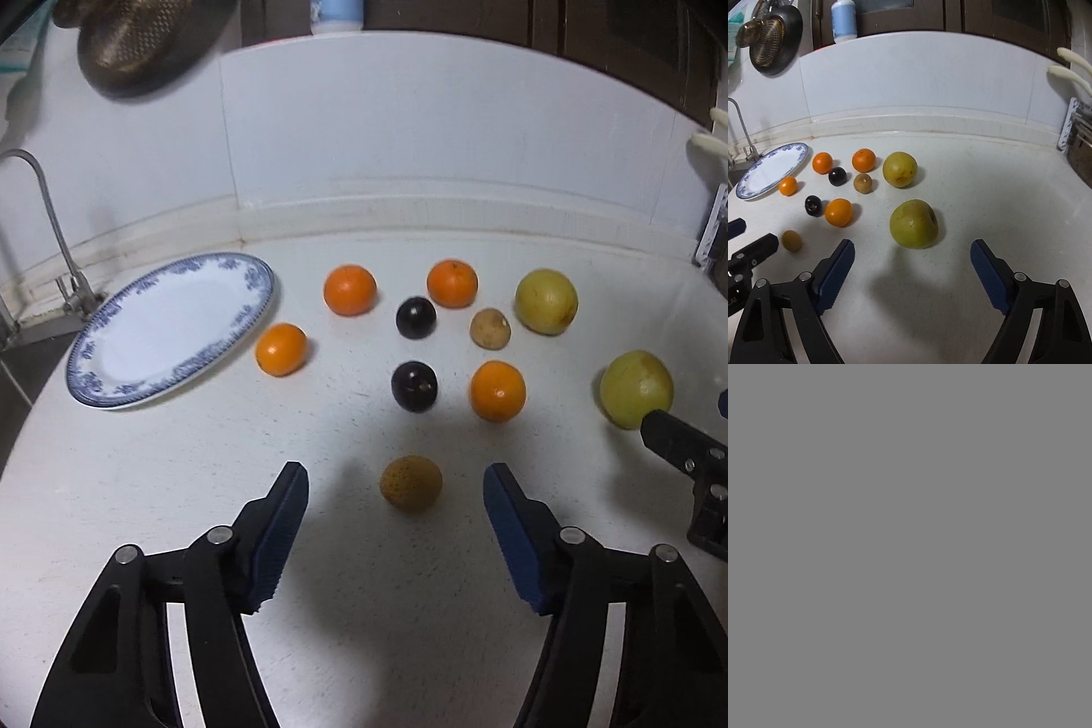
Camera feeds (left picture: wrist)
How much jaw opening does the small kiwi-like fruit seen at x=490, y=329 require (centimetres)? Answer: The width across the small kiwi-like fruit seen at x=490, y=329 works out to 2.8 centimetres.
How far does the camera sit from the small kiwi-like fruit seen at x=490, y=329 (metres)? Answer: In this image, the depth of the small kiwi-like fruit seen at x=490, y=329 is roughly 0.223 metres.
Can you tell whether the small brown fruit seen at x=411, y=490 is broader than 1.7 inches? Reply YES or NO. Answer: NO.
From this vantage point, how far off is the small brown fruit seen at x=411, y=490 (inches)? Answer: Relative to the camera, the small brown fruit seen at x=411, y=490 sits at a depth of 5.7 inches.
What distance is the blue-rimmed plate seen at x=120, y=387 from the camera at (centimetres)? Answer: The distance between the lens and the blue-rimmed plate seen at x=120, y=387 is 19.6 centimetres.
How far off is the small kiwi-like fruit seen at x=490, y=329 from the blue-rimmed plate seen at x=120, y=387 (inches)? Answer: Measured in 3D, the distance from the blue-rimmed plate seen at x=120, y=387 to the small kiwi-like fruit seen at x=490, y=329 is 10.7 inches.
